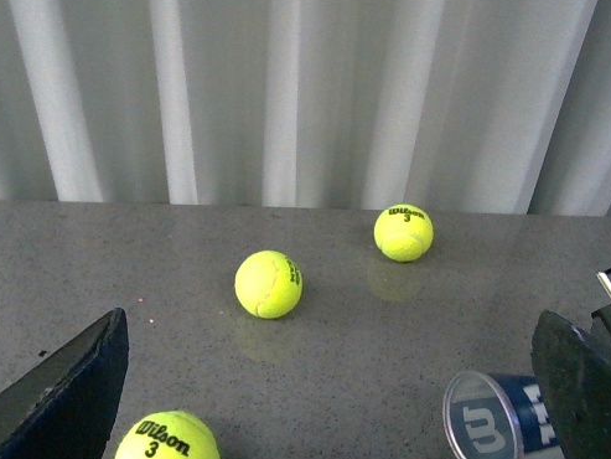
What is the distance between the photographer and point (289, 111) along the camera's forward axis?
0.629 metres

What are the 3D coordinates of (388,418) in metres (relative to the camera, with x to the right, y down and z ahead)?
(0.069, 0.157, 0.415)

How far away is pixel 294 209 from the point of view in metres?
0.713

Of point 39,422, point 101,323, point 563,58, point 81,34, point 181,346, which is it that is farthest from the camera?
point 563,58

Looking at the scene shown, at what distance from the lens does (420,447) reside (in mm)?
395

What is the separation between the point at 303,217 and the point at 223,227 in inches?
4.47

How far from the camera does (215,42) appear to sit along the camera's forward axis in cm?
59.1

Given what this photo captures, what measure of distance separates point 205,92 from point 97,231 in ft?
0.732

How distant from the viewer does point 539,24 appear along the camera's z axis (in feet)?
1.955

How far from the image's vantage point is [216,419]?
398 millimetres

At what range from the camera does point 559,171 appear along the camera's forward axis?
724 mm

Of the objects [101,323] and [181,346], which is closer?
[101,323]

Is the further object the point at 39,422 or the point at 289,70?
the point at 289,70

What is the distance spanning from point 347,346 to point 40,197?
504 millimetres

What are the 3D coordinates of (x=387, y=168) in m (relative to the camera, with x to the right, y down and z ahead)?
(0.112, -0.085, 0.691)

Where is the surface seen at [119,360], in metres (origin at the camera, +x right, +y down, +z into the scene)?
(-0.036, 0.025, 0.094)

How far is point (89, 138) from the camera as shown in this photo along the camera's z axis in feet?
2.070

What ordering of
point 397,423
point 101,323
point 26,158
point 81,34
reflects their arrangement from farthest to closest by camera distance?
point 26,158
point 81,34
point 397,423
point 101,323

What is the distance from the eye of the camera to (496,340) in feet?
1.674

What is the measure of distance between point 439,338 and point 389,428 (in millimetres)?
131

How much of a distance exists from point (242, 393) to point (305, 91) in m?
0.370

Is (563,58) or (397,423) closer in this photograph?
(397,423)

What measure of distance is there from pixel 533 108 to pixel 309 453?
51.1cm
